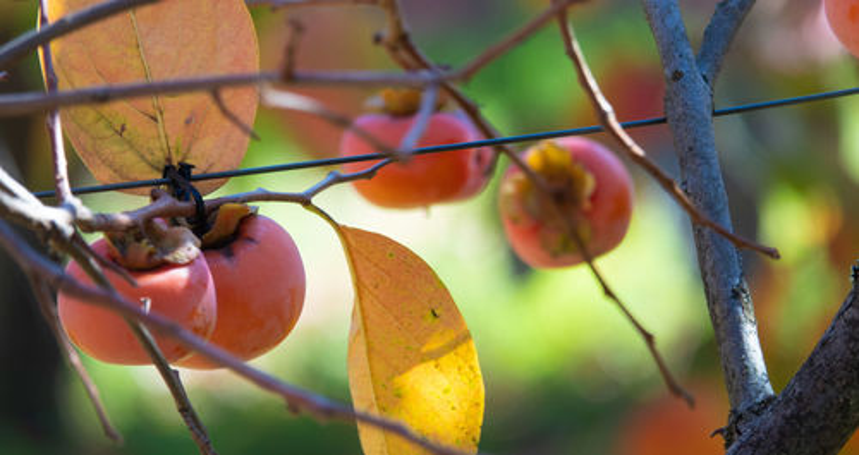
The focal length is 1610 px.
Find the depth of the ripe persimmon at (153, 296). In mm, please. 654
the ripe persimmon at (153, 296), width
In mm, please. 63
